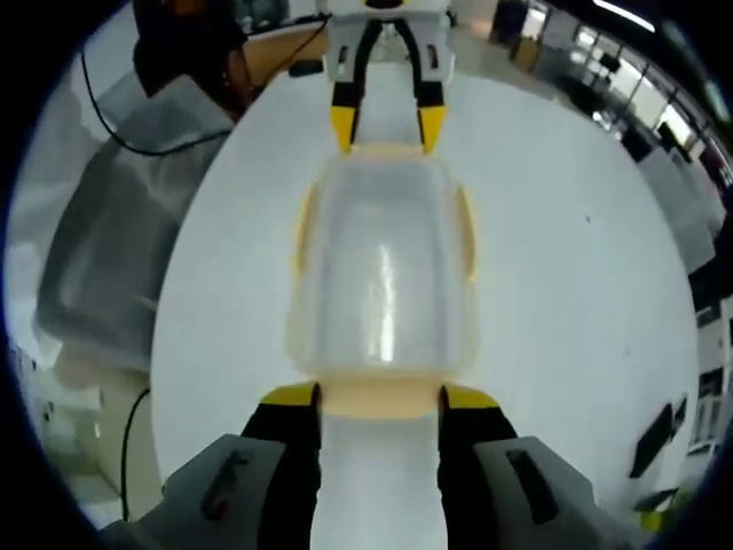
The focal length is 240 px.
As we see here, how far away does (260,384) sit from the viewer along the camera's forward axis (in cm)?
17.9

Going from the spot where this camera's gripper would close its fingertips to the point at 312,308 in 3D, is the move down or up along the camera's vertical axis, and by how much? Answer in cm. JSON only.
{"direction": "up", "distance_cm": 3.1}

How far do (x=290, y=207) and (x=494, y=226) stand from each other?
0.738ft

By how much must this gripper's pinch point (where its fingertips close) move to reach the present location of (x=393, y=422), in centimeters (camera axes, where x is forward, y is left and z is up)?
(4.4, -0.2, -6.0)

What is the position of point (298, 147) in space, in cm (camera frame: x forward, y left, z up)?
(28.9, 10.8, 18.2)

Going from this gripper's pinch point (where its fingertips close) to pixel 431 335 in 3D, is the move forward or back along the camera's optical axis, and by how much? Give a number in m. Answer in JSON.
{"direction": "forward", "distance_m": 0.057}

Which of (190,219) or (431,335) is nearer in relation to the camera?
(431,335)

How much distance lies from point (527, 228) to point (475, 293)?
0.12m

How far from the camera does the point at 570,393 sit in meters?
0.17

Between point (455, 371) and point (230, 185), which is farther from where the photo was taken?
point (230, 185)

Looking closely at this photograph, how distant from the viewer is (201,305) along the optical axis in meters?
0.20

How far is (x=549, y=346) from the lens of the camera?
19.2 centimetres

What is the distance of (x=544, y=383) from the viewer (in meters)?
0.18

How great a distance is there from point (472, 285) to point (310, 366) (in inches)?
6.16

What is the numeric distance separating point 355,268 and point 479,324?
0.12 meters

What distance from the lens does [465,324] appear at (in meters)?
0.20

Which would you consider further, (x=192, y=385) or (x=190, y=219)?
(x=190, y=219)

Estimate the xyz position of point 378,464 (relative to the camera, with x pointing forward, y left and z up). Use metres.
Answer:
(0.157, -0.002, -0.152)

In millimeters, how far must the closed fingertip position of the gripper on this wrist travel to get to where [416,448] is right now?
93

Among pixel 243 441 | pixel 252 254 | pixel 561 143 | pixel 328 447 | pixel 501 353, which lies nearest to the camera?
pixel 243 441

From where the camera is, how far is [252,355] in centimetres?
18.8

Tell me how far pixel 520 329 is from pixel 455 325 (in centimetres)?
7.3

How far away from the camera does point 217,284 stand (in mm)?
212

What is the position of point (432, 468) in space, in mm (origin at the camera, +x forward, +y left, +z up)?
(154, -47, -158)

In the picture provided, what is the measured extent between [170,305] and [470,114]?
0.54 meters

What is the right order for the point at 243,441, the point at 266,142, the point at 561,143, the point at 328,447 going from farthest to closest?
the point at 561,143, the point at 266,142, the point at 328,447, the point at 243,441

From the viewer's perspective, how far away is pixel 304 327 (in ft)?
0.61
